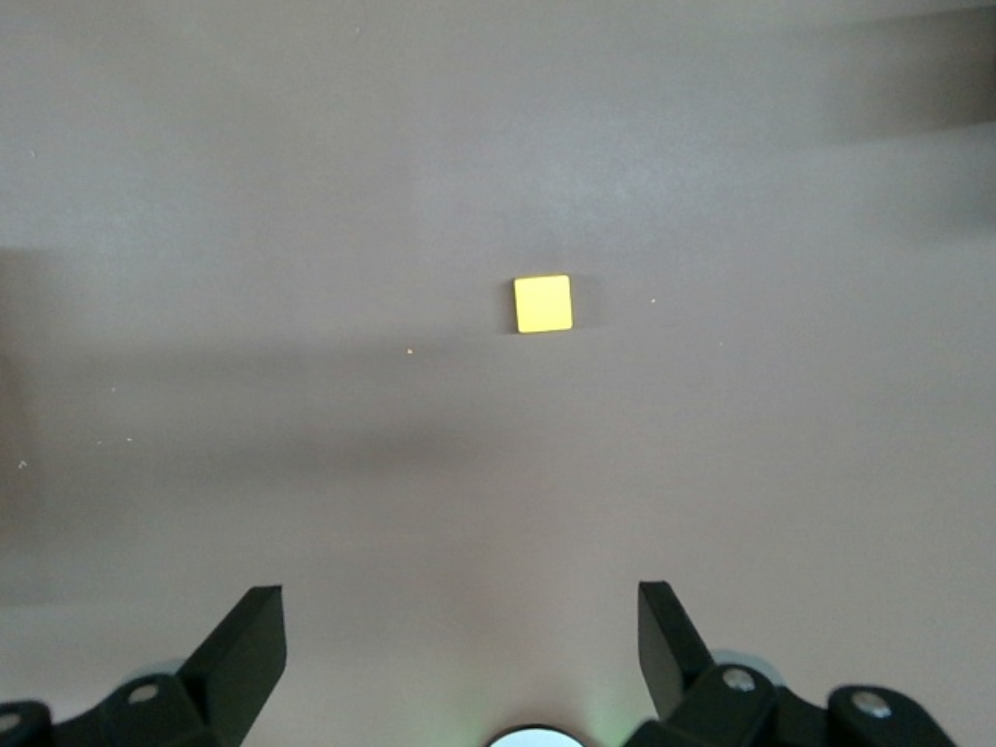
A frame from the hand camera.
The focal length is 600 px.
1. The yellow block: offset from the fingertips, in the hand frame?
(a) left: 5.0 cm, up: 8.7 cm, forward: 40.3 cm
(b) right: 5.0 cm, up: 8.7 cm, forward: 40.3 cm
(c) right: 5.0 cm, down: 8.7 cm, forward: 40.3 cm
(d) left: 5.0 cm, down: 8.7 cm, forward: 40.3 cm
(b)
